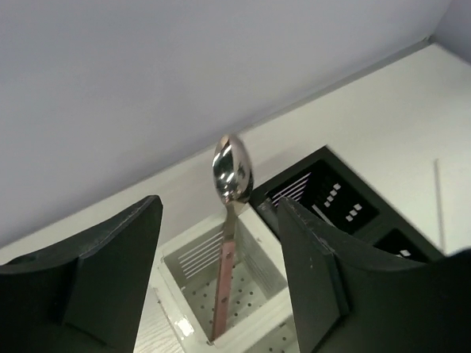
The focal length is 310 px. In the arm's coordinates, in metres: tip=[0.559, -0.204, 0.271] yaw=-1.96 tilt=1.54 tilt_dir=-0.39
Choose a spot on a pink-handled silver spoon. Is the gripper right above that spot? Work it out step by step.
Pink-handled silver spoon: pixel (224, 278)
Where the gripper would land: (220, 297)
Error right in the picture ≈ 0.004 m
Error up in the picture ≈ 0.015 m
Picture right, in the arm's axes = (cos(yaw), sin(yaw)) = (cos(-1.96), sin(-1.96)) = (-0.379, -0.925)
Picture up, in the arm's axes = (-sin(yaw), cos(yaw)) = (0.925, -0.379)
Move = error right × picture right + error up × picture up = 0.004 × (-0.379, -0.925) + 0.015 × (0.925, -0.379) = (0.012, -0.009) m
New position = tip + move = (0.559, -0.204) + (0.012, -0.009) = (0.571, -0.213) m
Length of the move = √(0.012² + (-0.009)²) = 0.015 m
Lined up (within 0.02 m)? 0.015 < 0.02, so yes
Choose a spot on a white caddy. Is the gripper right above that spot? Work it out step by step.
White caddy: pixel (188, 259)
Where the gripper would land: (220, 297)
Error right in the picture ≈ -0.030 m
Error up in the picture ≈ 0.028 m
Picture right, in the arm's axes = (cos(yaw), sin(yaw)) = (cos(-1.96), sin(-1.96)) = (-0.379, -0.925)
Picture up, in the arm's axes = (-sin(yaw), cos(yaw)) = (0.925, -0.379)
Move = error right × picture right + error up × picture up = -0.030 × (-0.379, -0.925) + 0.028 × (0.925, -0.379) = (0.037, 0.017) m
New position = tip + move = (0.559, -0.204) + (0.037, 0.017) = (0.596, -0.187) m
Length of the move = √(0.037² + 0.017²) = 0.041 m
Lined up (within 0.02 m)? 0.041 ≥ 0.02, so no
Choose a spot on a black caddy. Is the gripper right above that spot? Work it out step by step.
Black caddy: pixel (329, 196)
Where the gripper would land: (220, 297)
Error right in the picture ≈ 0.115 m
Error up in the picture ≈ 0.104 m
Picture right, in the arm's axes = (cos(yaw), sin(yaw)) = (cos(-1.96), sin(-1.96)) = (-0.379, -0.925)
Picture up, in the arm's axes = (-sin(yaw), cos(yaw)) = (0.925, -0.379)
Move = error right × picture right + error up × picture up = 0.115 × (-0.379, -0.925) + 0.104 × (0.925, -0.379) = (0.053, -0.146) m
New position = tip + move = (0.559, -0.204) + (0.053, -0.146) = (0.612, -0.350) m
Length of the move = √(0.053² + (-0.146)²) = 0.155 m
Lined up (within 0.02 m)? 0.155 ≥ 0.02, so no
